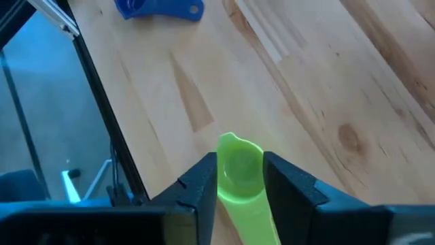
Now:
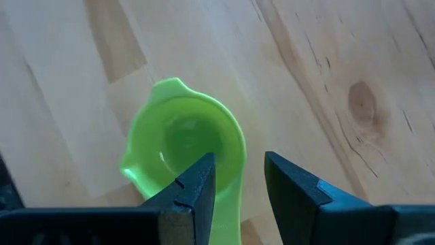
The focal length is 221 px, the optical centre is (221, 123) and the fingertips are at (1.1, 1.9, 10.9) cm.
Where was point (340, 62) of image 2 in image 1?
[331, 112]
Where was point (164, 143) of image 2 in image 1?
[226, 168]
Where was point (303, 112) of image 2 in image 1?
[309, 145]
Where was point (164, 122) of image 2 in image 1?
[225, 156]
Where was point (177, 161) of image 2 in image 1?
[234, 177]
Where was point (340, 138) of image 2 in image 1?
[336, 161]
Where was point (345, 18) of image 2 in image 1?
[331, 85]
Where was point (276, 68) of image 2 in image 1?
[290, 119]
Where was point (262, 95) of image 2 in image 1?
[283, 136]
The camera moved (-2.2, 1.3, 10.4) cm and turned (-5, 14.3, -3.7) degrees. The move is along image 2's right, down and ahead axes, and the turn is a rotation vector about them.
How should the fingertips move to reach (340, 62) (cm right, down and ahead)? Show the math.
In image 1: (331, 112)
Lens distortion: small
Without the rotation = (331, 112) rotated by (5, -14.3, 3.7) degrees = (270, 99)
Parallax in x = 270 - 340 = -70 px
Pixels from centre = 270 - 221 = 49 px
Depth = (focal length · move right - pixels from centre · move ahead) / parallax = (221 · (-2.2) - 49 · 10.4) / (-70) = (-486.2 - 509.6) / (-70) = -995.8 / (-70) = 14.2 cm
Right of the camera ≈ 7.8 cm
Down from the camera ≈ -3.9 cm
From the fingertips = (right, down, depth) - fingertips = (7.8, -3.9, 14.2) - (1.1, 1.9, 10.9) = (6.7, -5.8, 3.3) cm
Between the fingers? no
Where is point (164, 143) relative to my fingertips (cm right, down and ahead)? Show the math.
In image 1: (226, 168)
Lens distortion: small
Without the rotation = (226, 168) rotated by (5, -14.3, 3.7) degrees = (168, 148)
Parallax in y = 148 - 143 = 5 px, too small to triangulate
Depth by eye ≈ 14.2 cm
Right of the camera = (x - centre x) · depth / focal length = (164 - 221) · 14.2 / 221 = -3.7 cm
Down from the camera = (y - centre y) · depth / focal length = (143 - 123) · 14.2 / 221 = 1.3 cm
From the fingertips = (right, down, depth) - fingertips = (-3.7, 1.3, 14.2) - (1.1, 1.9, 10.9) = (-4.8, -0.6, 3.3) cm
Between the fingers? no
